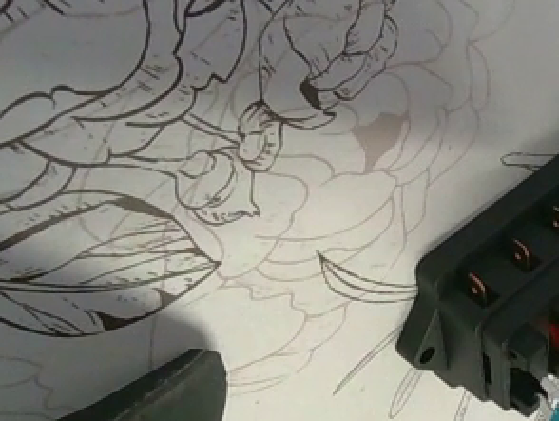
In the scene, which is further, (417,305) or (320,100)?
(417,305)

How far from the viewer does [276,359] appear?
0.168 meters

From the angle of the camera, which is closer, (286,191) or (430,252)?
(286,191)

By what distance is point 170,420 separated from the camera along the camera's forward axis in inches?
4.88

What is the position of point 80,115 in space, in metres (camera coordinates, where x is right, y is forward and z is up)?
(-0.028, 0.113, 0.013)

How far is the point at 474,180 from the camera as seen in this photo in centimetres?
17.8

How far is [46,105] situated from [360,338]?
0.101m

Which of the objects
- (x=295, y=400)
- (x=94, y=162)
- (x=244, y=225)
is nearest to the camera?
(x=94, y=162)

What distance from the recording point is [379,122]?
149 mm

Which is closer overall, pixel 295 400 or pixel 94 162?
pixel 94 162

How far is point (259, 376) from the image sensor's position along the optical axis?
16.7 cm

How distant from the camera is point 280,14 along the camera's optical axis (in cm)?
12.4

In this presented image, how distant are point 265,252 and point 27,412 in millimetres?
51

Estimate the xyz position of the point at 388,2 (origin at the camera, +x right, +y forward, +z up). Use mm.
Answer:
(20, 135, 37)

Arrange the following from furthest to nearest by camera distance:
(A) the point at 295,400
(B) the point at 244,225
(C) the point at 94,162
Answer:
(A) the point at 295,400, (B) the point at 244,225, (C) the point at 94,162

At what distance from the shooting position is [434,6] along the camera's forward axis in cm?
14.2

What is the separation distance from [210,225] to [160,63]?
33 millimetres

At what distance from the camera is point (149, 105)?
0.390 feet

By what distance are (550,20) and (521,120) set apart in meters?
0.025

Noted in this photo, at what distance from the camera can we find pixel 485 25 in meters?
0.153

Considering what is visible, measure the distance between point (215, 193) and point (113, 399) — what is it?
3.9cm

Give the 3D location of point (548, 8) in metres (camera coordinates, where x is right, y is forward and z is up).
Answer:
(0.060, 0.162, 0.045)
